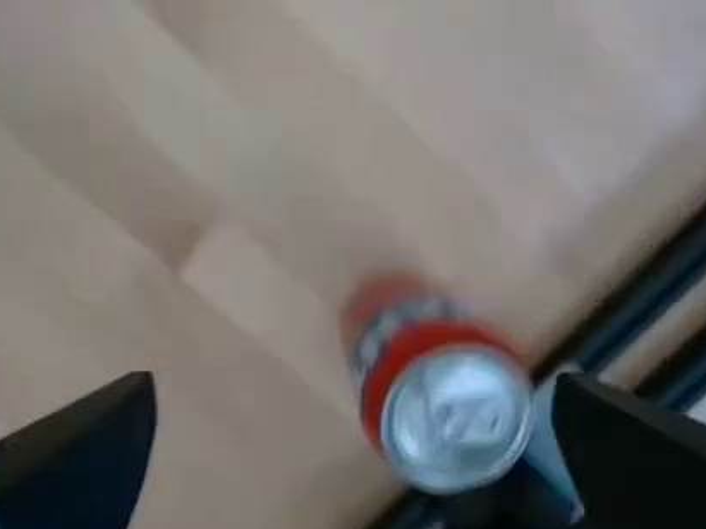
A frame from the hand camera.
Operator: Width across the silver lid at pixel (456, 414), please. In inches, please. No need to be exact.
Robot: About 2 inches.
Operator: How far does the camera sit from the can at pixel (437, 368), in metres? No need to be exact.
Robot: 0.20 metres.
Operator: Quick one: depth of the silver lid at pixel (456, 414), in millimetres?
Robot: Somewhere near 201 millimetres.
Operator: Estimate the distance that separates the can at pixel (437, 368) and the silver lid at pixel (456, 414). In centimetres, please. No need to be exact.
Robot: Approximately 2 centimetres.
